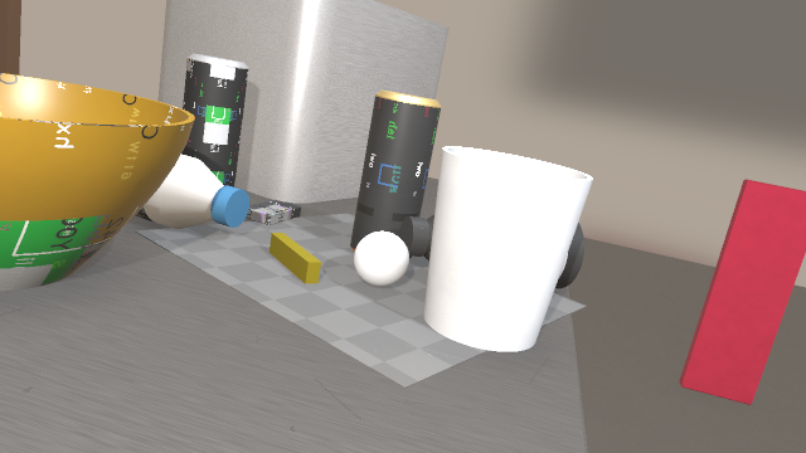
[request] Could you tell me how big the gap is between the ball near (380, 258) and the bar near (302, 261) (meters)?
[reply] 0.024
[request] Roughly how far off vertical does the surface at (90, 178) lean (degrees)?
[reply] 22
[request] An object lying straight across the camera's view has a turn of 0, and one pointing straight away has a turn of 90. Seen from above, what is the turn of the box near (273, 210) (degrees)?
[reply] 70
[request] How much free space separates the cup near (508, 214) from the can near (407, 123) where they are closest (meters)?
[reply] 0.066
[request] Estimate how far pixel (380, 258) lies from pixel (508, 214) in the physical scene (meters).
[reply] 0.111
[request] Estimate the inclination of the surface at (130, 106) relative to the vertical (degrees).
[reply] 11
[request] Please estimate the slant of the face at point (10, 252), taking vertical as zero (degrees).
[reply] 36
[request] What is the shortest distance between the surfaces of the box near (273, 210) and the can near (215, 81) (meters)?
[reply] 0.029
